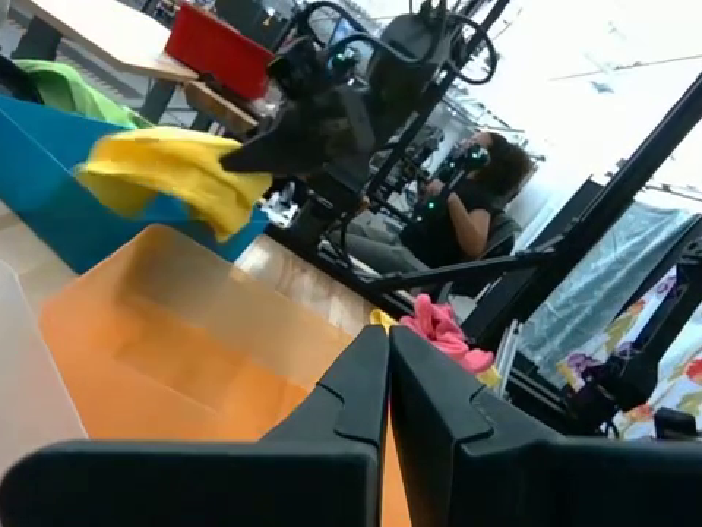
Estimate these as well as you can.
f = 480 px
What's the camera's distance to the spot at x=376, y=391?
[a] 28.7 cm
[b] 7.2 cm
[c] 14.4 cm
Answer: [b] 7.2 cm
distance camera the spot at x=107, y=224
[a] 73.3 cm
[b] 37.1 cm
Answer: [b] 37.1 cm
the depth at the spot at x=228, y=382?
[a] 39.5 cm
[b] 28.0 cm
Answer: [a] 39.5 cm
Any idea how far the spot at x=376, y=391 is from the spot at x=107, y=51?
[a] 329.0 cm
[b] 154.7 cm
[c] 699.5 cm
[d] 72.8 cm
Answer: [b] 154.7 cm
